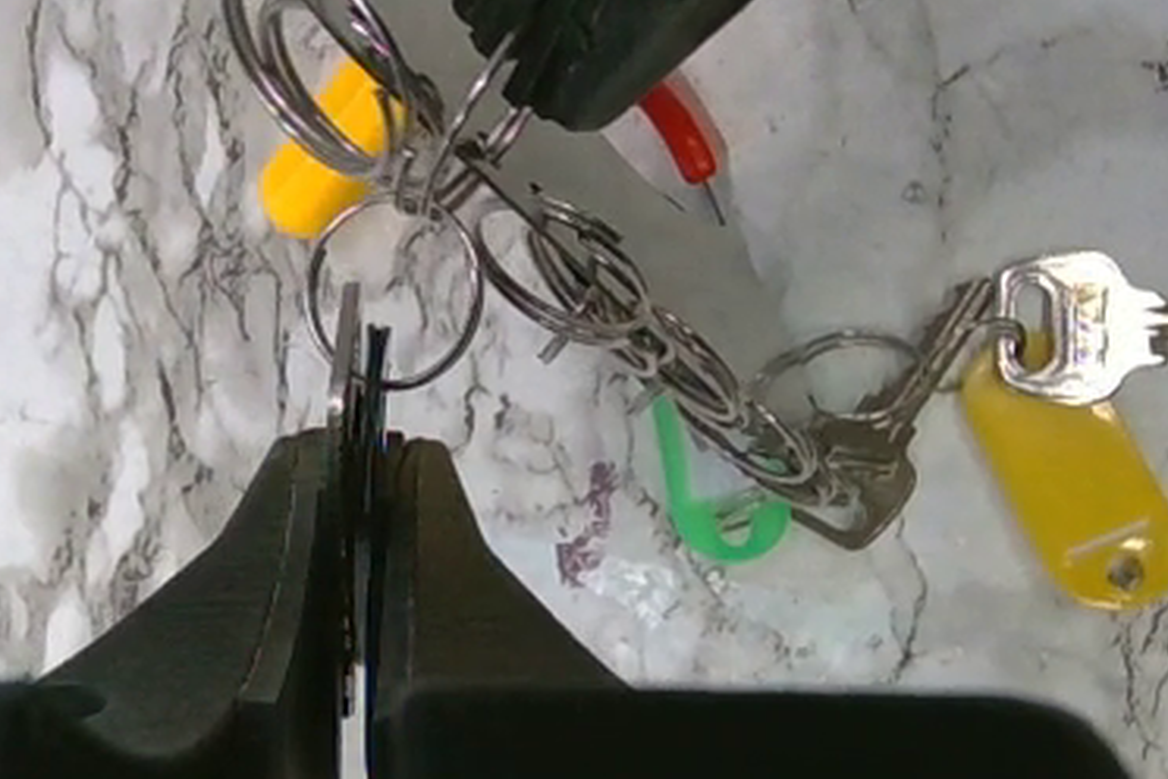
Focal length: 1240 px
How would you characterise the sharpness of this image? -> Somewhat soft and slightly blurry.
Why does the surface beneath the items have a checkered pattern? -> It is marble-patterned, not checkered.
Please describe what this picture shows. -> A dark gripper is positioned over a marble-patterned surface on which a tangle of metal rings, keys and colourful plastic items is lying.
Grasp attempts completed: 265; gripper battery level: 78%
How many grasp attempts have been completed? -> A total of 265 grasp attempts have been completed.
How much length does the yellow tag at [1075, 485] have? Measure in mm. Answer in JSON. -> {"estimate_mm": 40}
